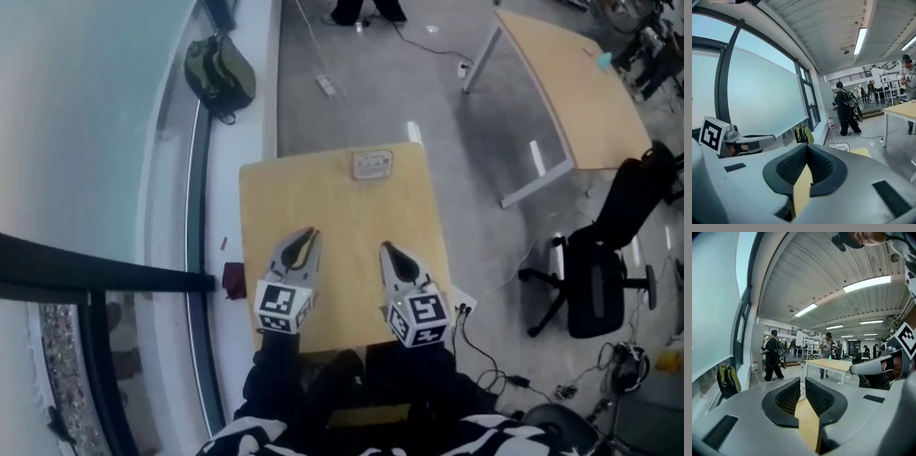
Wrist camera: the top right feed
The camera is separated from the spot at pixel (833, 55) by 212 centimeters.
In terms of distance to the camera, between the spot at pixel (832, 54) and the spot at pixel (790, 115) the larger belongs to the spot at pixel (832, 54).
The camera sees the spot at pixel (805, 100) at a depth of 188 centimeters.
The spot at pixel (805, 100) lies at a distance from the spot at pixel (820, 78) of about 226 centimeters.
